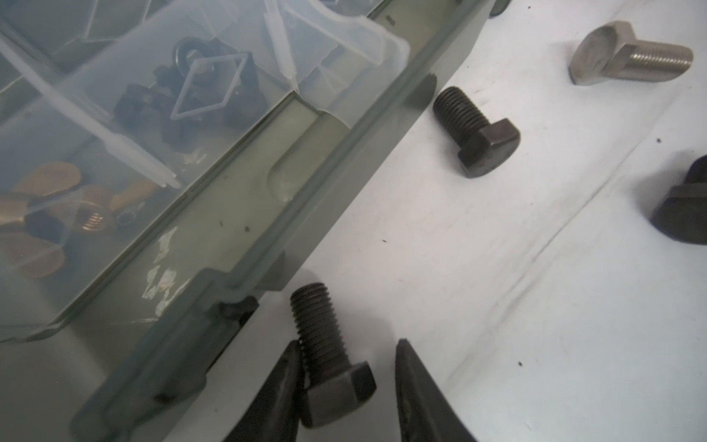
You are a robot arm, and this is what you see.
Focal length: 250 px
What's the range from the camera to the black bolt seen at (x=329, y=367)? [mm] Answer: 83 mm
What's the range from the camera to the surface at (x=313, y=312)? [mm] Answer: 90 mm
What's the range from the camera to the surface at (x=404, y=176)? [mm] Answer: 122 mm
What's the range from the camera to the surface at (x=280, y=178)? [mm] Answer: 120 mm
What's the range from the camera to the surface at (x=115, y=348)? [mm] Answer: 97 mm
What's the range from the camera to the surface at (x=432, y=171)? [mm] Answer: 123 mm
